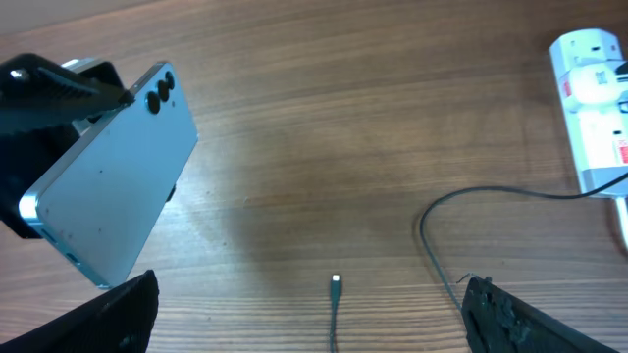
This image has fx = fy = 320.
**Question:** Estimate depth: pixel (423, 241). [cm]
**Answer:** 39.6 cm

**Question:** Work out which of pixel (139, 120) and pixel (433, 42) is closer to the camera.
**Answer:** pixel (139, 120)

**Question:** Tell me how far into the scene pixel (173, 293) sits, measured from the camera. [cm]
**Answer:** 44.7 cm

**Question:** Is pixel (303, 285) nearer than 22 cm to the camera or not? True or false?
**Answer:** false

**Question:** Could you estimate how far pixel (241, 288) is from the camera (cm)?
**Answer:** 43.1 cm

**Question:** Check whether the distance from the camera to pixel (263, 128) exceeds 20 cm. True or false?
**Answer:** true

